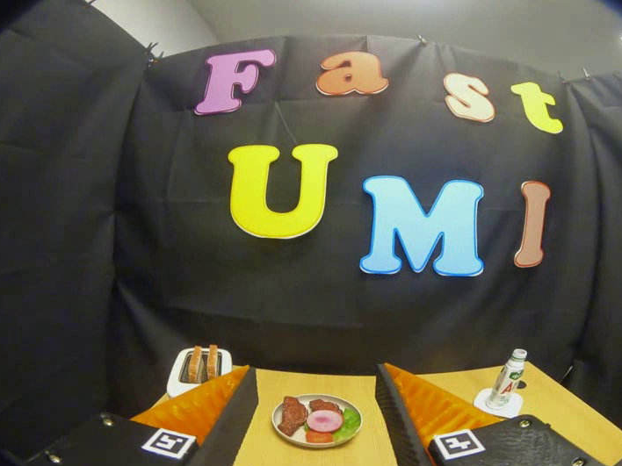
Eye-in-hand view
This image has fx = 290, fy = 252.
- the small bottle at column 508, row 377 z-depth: 507 mm.
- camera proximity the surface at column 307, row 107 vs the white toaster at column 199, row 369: The white toaster at column 199, row 369.
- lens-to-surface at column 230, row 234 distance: 783 mm.
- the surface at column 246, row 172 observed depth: 785 mm.
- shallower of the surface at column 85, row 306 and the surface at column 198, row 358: The surface at column 198, row 358.
